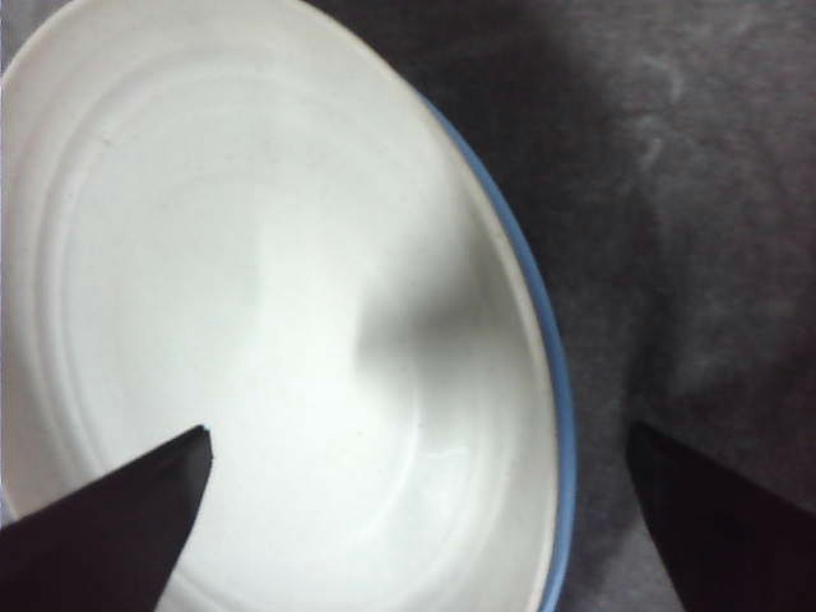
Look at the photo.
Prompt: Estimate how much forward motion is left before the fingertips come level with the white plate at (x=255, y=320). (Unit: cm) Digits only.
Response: 5.4

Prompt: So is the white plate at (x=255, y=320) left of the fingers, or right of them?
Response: left

